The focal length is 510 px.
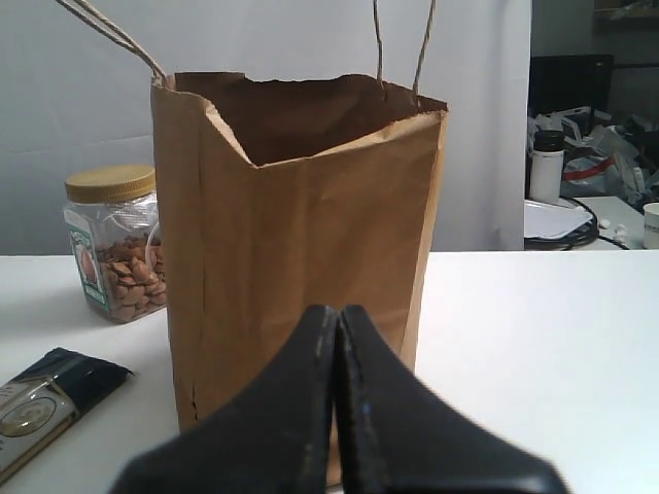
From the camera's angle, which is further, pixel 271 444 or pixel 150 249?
pixel 150 249

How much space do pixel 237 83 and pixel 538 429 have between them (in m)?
0.38

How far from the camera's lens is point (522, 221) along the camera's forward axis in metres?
0.88

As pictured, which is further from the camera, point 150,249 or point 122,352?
point 150,249

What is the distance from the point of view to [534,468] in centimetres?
5.5

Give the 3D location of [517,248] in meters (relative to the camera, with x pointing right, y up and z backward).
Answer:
(0.328, -0.039, -0.887)

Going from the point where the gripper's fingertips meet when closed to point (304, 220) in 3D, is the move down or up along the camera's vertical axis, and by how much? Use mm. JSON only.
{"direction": "up", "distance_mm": 37}

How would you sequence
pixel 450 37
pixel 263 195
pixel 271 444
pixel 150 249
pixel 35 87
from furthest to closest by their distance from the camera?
1. pixel 35 87
2. pixel 450 37
3. pixel 150 249
4. pixel 263 195
5. pixel 271 444

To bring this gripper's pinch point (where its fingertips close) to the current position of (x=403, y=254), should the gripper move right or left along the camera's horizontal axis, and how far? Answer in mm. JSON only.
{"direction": "right", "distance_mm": 42}

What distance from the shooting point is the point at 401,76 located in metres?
0.86

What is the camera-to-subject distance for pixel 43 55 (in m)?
0.92

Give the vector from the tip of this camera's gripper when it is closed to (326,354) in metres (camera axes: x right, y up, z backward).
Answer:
(-0.002, 0.010, 0.027)

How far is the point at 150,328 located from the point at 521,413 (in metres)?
0.38

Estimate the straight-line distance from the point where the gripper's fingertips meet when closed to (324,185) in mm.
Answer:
155

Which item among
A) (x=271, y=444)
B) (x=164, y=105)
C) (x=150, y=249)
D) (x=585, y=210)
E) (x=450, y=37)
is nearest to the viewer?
(x=271, y=444)

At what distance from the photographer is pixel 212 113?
27.5cm

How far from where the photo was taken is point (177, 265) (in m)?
0.33

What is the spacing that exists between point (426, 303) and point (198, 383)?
12.46 inches

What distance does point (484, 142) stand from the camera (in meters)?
0.86

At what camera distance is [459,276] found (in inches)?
25.05

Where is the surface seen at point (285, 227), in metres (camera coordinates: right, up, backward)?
(-0.023, -0.001, -0.267)

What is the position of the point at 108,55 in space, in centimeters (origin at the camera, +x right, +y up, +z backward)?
(-39.3, 30.5, -91.4)

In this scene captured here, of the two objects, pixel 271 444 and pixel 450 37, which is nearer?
pixel 271 444

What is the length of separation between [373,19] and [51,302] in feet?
2.12

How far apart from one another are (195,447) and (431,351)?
0.46m

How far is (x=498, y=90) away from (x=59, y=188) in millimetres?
837

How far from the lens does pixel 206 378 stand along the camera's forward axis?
1.064 feet
